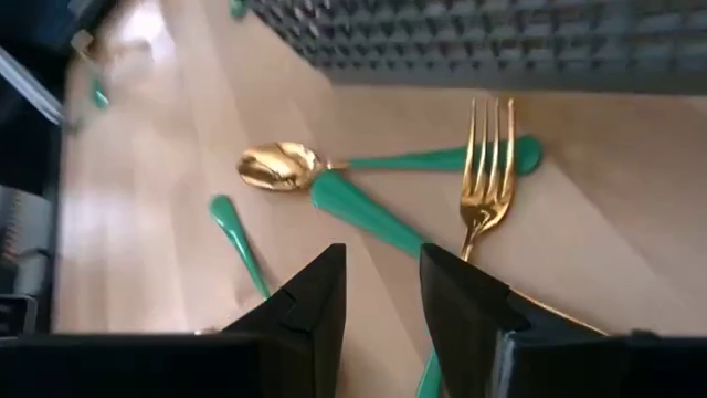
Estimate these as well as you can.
**In the gripper's frame of reference, is the gold fork near (x=487, y=176) up or down from the jaws' axis, and how much in centimetres?**
0.9 cm up

**how far from the gold spoon near (x=277, y=166) are the gripper tips right now
(in centimetres)**
13.0 cm

**My fingers vs the gold fork near (x=487, y=176): how far apart, left to right in centimetres?**
4.9 cm to the right

**fingertips to the gold fork near (x=487, y=176), forward component along the approach axis only in centimetres?**
5.4 cm

